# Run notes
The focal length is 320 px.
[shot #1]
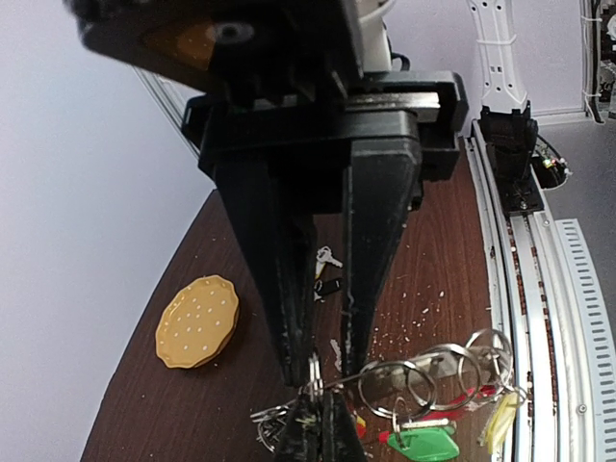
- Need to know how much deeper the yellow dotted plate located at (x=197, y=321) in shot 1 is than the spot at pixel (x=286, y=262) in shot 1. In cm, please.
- About 45.9 cm
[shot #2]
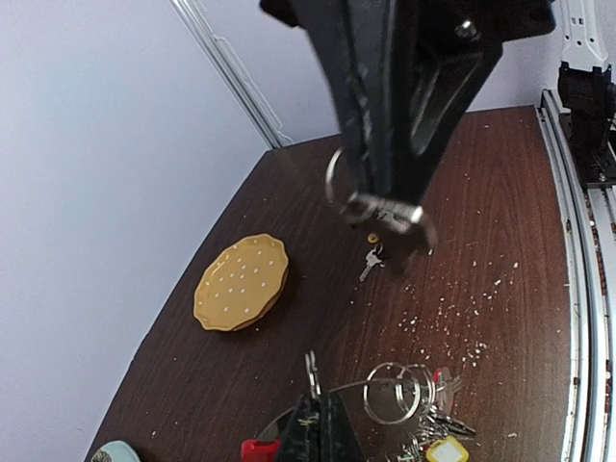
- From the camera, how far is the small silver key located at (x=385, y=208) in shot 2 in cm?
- About 7.9 cm
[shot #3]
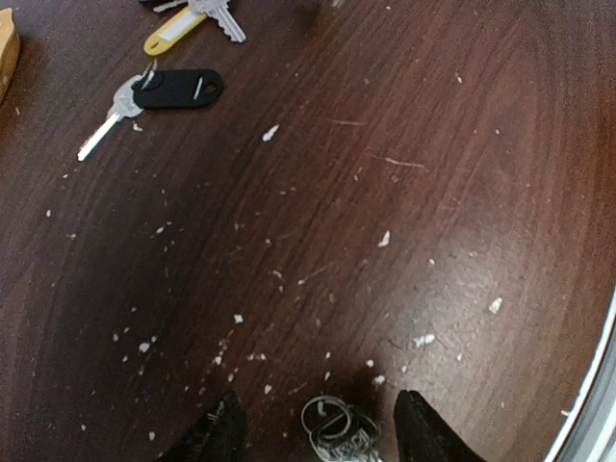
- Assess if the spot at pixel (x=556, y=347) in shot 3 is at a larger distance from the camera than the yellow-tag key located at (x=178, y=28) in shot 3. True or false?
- False
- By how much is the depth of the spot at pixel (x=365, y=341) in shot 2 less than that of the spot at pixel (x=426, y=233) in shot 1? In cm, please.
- 12.4 cm
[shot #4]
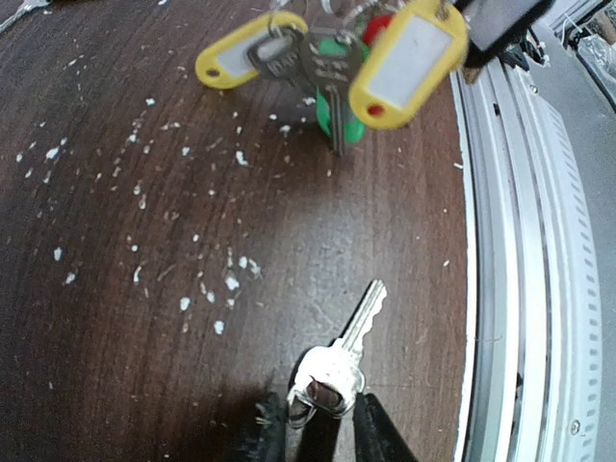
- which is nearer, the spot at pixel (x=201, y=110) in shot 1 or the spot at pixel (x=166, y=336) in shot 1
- The spot at pixel (x=201, y=110) in shot 1
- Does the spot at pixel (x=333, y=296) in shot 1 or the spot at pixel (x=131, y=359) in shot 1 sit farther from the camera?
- The spot at pixel (x=131, y=359) in shot 1
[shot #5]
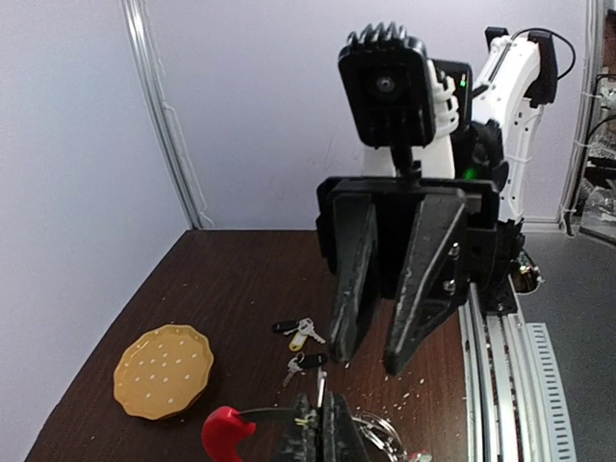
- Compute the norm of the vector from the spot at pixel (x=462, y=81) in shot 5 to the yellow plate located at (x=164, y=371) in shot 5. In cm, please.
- About 57.4 cm
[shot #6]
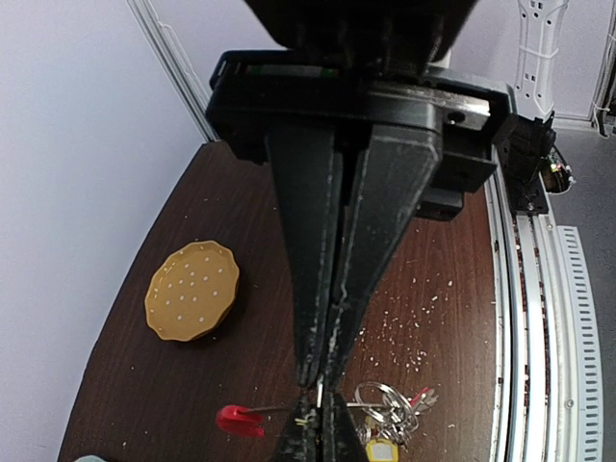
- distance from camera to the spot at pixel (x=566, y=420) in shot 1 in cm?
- About 23.7 cm
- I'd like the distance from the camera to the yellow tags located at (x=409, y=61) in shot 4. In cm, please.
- About 8.0 cm
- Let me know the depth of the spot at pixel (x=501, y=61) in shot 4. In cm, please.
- About 23.5 cm
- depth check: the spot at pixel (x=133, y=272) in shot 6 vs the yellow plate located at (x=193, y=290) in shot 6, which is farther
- The spot at pixel (x=133, y=272) in shot 6
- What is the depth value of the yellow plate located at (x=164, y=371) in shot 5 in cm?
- About 48.3 cm
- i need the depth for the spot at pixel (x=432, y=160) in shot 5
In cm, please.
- About 15.9 cm
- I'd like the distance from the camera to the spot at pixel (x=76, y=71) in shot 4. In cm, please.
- About 10.2 cm
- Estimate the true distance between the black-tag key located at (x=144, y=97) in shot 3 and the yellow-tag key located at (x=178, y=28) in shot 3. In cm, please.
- About 4.7 cm
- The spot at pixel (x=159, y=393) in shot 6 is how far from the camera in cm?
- About 44.0 cm
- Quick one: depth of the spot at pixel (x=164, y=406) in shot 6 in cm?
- About 42.4 cm
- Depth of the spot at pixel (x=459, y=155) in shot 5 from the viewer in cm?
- About 24.3 cm
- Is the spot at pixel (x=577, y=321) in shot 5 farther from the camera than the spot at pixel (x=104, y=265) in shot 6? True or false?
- False
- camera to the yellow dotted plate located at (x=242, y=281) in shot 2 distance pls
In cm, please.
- About 54.2 cm
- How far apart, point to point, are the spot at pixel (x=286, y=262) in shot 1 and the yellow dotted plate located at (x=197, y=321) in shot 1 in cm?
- About 52.5 cm
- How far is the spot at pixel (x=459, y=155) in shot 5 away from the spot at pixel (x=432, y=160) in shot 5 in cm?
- About 10.5 cm
